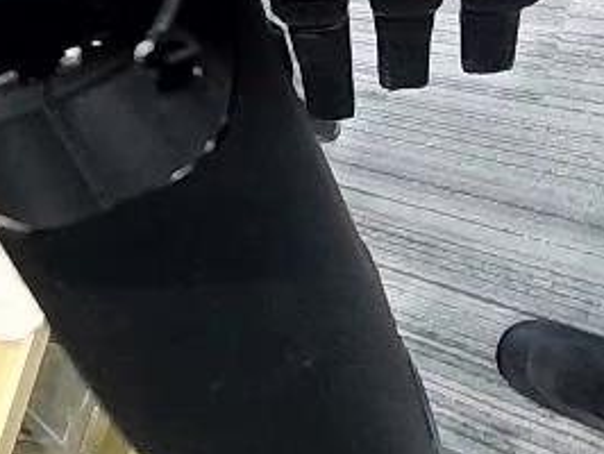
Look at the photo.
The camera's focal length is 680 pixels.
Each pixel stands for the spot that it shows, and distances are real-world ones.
[request] how far is it pixel x=282, y=352 to pixel x=584, y=312
Tell me briefly.
[reply] Best guess: 56.1 centimetres.
[request] how far is it pixel x=582, y=293 to pixel x=173, y=398
Tell me briefly.
[reply] Best guess: 56.4 centimetres.
[request] how far is it pixel x=180, y=418 to pixel x=523, y=357
Tell me briefly.
[reply] Best guess: 54.6 centimetres.
